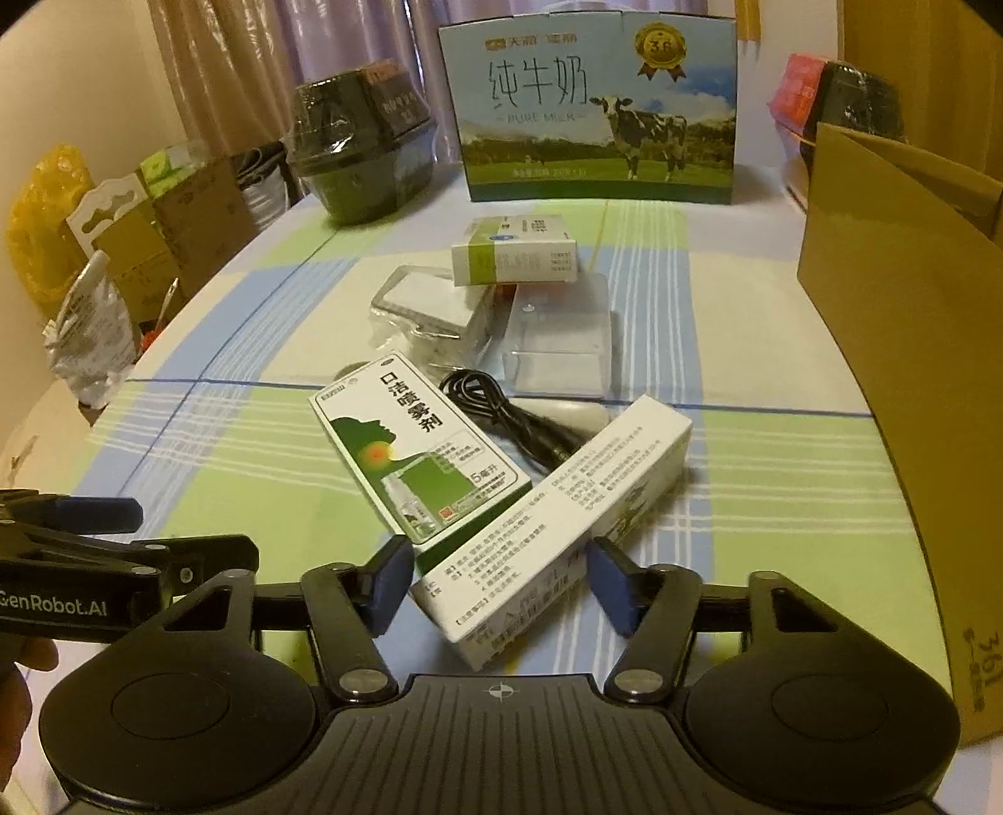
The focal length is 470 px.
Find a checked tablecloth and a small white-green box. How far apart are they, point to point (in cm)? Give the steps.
Checked tablecloth: pixel (263, 476), depth ≈ 24.2 cm
Small white-green box: pixel (514, 250), depth ≈ 24.5 cm
Offset in the image plane ≈ 18.9 cm
Depth offset = 24.5 − 24.2 = 0.3 cm
Distance = √(offset in the image plane² + depth offset²) = √(18.9² + 0.3²) = 18.9 cm
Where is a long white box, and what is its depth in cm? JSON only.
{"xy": [564, 520], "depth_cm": 15.6}
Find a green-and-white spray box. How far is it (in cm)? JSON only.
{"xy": [413, 452], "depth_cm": 19.6}
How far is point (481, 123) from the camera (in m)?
0.383
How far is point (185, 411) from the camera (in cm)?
29.6
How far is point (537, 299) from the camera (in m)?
0.264
